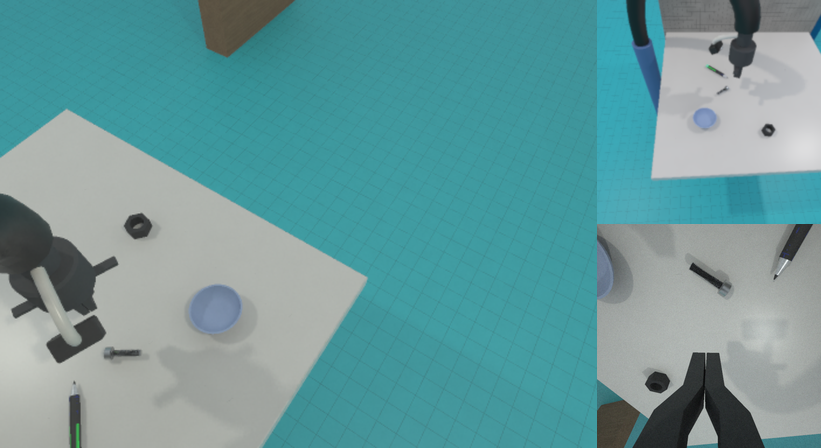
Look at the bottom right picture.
> Camera view: the nut left or right of the gripper?
left
> am I lined up on the bolt to within 0.7 in
(Y/N)
N
> Along the gripper's forward direction, how far do the fingertips have left to the nut? Measure in inches. Number only.
3.8
> What advance is still needed to bring the fingertips level with the bolt? Measure in inches. Number only.
3.6
